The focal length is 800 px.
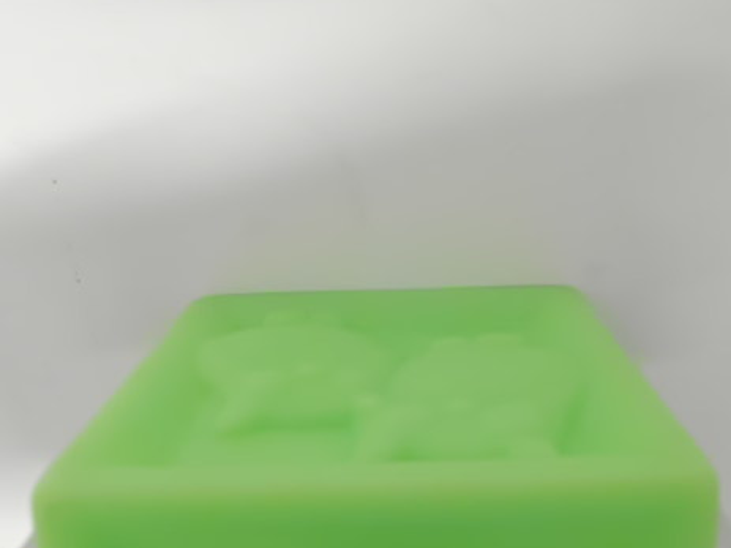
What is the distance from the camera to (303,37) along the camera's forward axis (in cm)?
10.4

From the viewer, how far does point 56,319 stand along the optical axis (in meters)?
0.116

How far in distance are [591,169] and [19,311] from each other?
3.21 inches

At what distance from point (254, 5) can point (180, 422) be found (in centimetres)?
5.4

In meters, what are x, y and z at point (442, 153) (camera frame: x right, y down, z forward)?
(0.010, -0.016, 0.107)

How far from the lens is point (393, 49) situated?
104 mm

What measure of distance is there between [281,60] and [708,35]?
0.177 feet

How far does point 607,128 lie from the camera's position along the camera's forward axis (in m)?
0.104

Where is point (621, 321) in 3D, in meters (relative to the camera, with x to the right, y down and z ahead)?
(0.036, 0.007, 0.111)

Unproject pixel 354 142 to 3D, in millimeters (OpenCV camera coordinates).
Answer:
(-1, -17, 107)

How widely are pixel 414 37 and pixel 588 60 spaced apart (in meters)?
0.022

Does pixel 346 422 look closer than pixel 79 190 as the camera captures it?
Yes

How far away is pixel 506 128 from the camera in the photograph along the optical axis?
105mm

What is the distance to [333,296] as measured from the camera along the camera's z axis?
0.111 m

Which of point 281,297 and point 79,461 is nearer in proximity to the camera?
point 79,461

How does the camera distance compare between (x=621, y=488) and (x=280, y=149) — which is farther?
(x=280, y=149)

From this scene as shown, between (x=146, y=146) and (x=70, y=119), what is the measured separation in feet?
0.033

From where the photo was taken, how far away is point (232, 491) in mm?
67

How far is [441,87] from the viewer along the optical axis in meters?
0.104

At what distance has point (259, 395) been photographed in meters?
0.084

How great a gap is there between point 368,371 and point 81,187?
0.049 metres
